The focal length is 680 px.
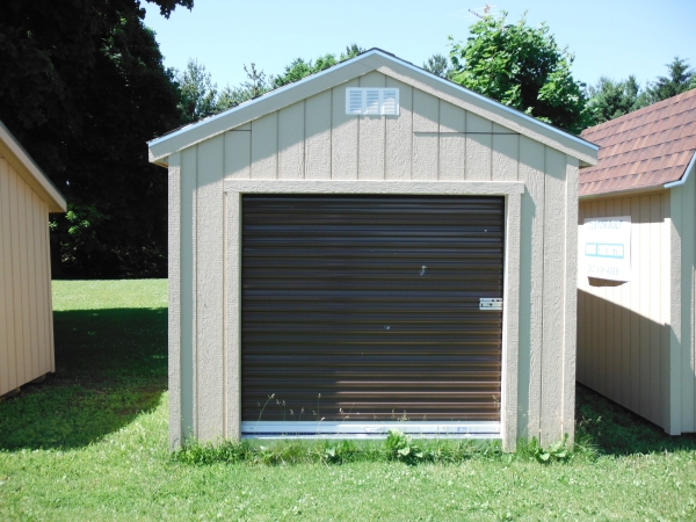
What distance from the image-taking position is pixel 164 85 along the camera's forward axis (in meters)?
14.1

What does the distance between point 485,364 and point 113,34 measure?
11089 millimetres

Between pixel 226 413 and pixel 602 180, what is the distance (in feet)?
17.8

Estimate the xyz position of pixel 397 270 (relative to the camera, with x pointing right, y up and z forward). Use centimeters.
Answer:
(46, -9, 632)

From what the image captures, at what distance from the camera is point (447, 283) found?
633cm

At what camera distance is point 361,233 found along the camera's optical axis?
632 cm

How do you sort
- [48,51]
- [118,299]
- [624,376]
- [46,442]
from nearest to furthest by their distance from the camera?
[46,442] < [624,376] < [48,51] < [118,299]

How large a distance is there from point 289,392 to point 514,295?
2.26m

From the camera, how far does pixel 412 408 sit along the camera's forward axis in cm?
630

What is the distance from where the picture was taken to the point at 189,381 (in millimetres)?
6113

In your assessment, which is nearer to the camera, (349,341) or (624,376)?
(349,341)

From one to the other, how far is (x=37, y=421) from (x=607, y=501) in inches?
229

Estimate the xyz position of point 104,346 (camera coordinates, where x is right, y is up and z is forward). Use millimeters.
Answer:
(-4601, -1614, 12789)

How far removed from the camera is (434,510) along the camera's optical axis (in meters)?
4.98

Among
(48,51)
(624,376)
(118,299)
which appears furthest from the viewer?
(118,299)

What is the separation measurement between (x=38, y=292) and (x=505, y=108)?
6985 millimetres

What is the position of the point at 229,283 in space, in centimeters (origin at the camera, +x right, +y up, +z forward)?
(-107, -20, 609)

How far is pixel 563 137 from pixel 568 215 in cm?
71

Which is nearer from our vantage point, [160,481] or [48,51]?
[160,481]

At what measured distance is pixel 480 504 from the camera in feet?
16.7

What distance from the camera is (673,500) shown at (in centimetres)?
520

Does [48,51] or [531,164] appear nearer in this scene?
[531,164]

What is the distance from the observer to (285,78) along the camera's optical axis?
46094 mm
